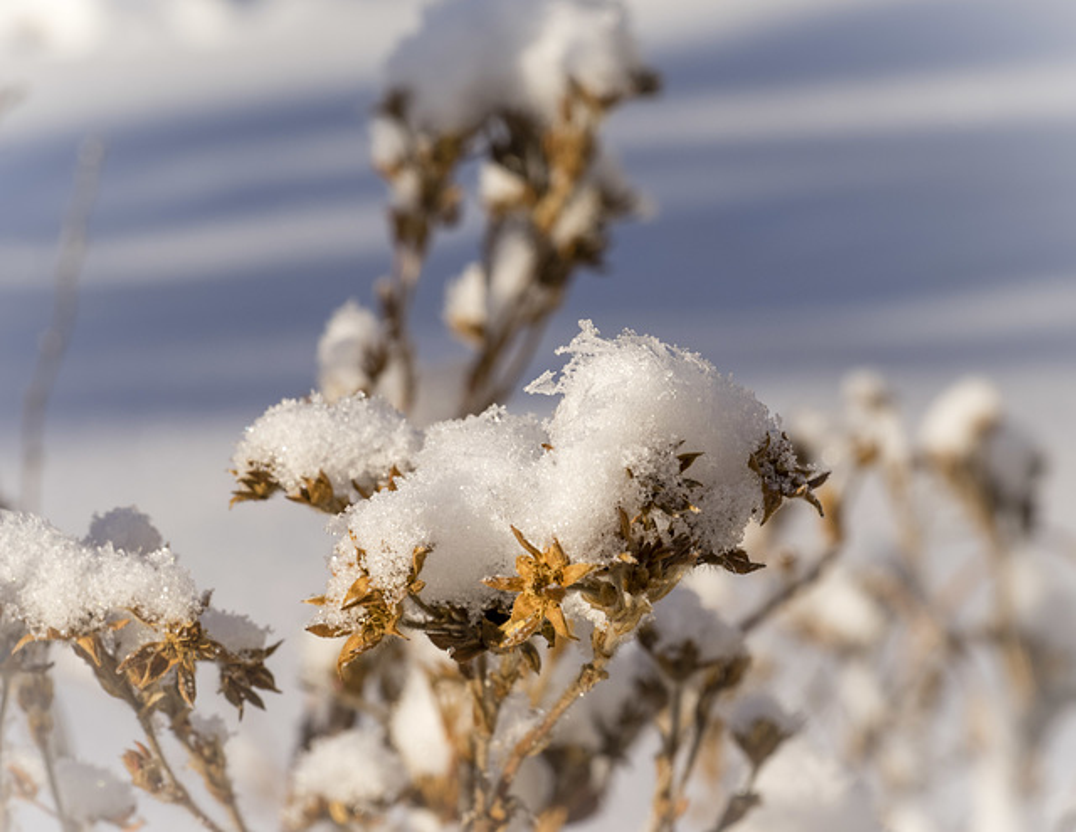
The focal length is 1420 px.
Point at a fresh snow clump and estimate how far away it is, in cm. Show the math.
Pixel: (559, 474)
Edge pixels: (332, 565), (760, 404)
Size in pixels = √((760 − 332)² + (565 − 404)²) = 457 px
Actual size ≈ 5.0 cm
Depth = focal length × actual size / size in pixels = 1420 × 5.0 / 457 = 15.5 cm
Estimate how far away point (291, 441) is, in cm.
18.1
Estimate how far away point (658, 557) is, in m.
0.15
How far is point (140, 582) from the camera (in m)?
0.16
